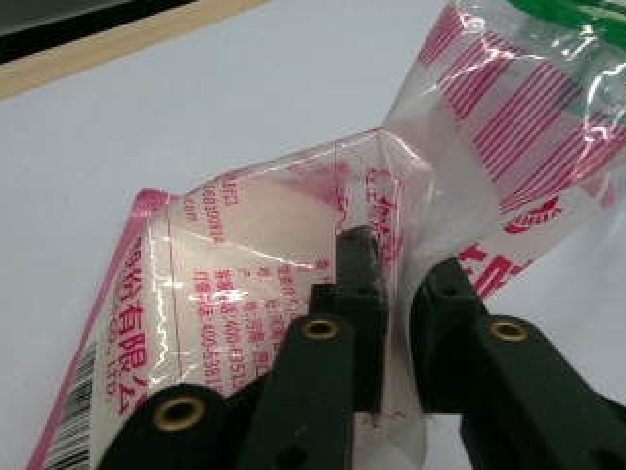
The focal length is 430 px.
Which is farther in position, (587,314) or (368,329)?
(587,314)

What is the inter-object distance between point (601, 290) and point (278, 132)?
185mm

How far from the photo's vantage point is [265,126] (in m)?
0.256

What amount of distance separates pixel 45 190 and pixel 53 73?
0.420ft

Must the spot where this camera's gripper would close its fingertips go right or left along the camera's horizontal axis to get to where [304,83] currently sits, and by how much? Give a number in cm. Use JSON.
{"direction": "left", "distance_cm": 2.5}

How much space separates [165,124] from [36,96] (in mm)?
91

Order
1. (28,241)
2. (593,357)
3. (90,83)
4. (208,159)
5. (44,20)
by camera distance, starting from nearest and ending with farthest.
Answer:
(593,357) → (28,241) → (208,159) → (90,83) → (44,20)

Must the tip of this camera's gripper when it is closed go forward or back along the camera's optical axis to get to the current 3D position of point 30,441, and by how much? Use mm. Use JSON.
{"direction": "forward", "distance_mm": 28}

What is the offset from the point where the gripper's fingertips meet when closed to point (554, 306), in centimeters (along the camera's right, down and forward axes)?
(8.0, 2.2, 5.4)

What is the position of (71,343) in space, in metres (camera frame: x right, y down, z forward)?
(-0.088, 0.040, 0.163)

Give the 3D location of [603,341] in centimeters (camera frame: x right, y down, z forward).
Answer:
(11.3, 4.2, 15.5)

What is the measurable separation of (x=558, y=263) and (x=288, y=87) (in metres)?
0.198

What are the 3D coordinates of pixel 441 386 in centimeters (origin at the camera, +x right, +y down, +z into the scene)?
(2.4, 2.8, 7.7)

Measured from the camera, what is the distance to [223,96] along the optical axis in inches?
10.97

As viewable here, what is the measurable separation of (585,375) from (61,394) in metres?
0.184

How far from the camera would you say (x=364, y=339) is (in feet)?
0.254

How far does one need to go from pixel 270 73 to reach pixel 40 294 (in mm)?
198

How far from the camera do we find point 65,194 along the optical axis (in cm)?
21.8

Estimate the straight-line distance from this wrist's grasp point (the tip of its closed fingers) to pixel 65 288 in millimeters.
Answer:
137

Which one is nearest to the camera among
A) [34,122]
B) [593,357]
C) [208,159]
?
[593,357]

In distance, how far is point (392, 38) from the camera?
33.7 centimetres

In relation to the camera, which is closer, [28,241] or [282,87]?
[28,241]

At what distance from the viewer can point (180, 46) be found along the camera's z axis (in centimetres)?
32.7

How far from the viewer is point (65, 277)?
0.603 feet

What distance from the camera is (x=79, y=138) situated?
249mm

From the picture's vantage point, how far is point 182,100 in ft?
0.903

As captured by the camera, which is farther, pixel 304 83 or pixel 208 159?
pixel 304 83
